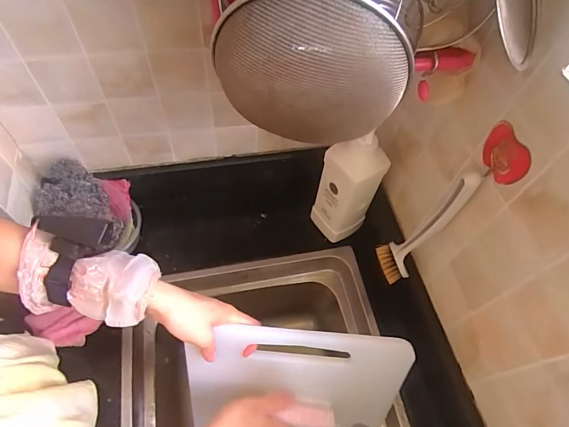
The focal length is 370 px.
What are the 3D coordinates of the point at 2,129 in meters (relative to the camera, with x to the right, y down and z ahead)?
(-0.399, -0.119, 0.530)

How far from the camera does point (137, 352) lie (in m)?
0.619

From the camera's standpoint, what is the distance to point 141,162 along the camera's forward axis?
2.147 ft

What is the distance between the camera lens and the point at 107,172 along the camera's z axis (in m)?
0.657

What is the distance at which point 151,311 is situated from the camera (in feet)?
1.423

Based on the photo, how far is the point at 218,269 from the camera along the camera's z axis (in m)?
0.685

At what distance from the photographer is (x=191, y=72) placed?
0.527 meters

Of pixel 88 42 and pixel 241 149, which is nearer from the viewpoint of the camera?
pixel 88 42

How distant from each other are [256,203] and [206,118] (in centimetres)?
22.0

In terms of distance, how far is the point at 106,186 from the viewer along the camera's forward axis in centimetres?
61.4

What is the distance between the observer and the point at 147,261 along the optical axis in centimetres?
44.2

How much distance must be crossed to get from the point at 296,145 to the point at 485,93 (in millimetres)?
335

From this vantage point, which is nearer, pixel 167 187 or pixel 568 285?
pixel 568 285

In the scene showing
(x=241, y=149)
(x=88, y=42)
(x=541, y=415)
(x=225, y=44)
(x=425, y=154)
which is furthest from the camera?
(x=241, y=149)

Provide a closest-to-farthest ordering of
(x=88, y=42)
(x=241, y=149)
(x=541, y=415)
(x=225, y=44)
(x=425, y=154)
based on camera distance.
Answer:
(x=225, y=44)
(x=541, y=415)
(x=88, y=42)
(x=425, y=154)
(x=241, y=149)

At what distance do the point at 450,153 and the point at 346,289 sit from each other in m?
0.344

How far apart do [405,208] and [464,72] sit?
0.880 ft

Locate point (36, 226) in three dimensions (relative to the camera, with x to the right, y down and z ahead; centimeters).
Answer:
(-27.2, 1.5, 40.9)

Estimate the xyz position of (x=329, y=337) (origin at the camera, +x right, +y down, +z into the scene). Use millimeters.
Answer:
(57, 155, 471)

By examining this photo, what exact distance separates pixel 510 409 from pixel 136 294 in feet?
1.481

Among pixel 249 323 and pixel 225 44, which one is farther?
pixel 249 323

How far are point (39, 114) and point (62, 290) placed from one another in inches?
10.90

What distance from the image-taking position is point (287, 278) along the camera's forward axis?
726mm
